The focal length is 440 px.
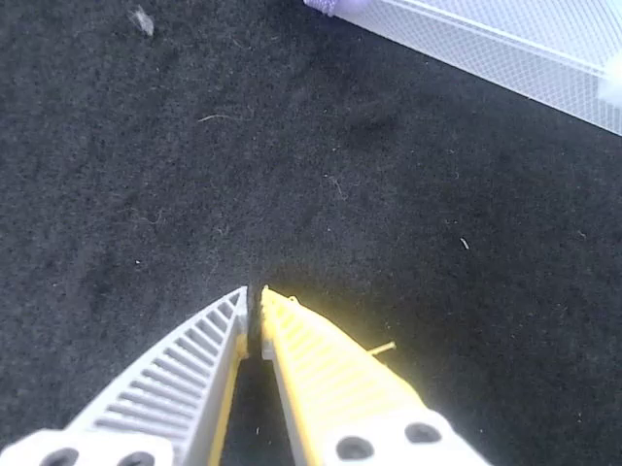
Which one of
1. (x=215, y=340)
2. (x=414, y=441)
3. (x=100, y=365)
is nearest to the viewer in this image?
(x=414, y=441)

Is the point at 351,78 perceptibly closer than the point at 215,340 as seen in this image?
No

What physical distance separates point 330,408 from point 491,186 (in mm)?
117

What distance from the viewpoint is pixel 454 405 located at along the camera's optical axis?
6.01 inches

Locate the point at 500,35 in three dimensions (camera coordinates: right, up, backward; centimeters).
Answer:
(7.6, 7.3, -16.9)

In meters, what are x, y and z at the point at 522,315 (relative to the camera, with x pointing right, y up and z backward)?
(0.080, -0.032, -0.160)

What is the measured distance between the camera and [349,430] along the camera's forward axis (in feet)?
0.249

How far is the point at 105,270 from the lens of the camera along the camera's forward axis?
0.157m

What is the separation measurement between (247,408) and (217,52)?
0.435 ft

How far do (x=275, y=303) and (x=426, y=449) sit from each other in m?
0.068

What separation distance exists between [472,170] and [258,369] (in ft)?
0.354

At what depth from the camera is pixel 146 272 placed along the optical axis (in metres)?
0.158

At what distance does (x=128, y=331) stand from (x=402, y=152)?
0.391 feet

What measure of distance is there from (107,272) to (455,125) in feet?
0.463

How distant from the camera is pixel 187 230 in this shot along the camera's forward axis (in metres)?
0.161

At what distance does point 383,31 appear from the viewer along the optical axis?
0.180 metres

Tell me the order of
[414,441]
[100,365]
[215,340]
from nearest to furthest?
[414,441], [215,340], [100,365]

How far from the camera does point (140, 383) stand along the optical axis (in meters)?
0.092

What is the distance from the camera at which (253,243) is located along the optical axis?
0.530 ft

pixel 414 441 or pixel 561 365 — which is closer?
pixel 414 441

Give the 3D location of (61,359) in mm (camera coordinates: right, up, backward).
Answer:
(-81, -45, -150)

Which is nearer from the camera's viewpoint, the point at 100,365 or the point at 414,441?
the point at 414,441

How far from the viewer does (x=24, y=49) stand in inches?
6.75
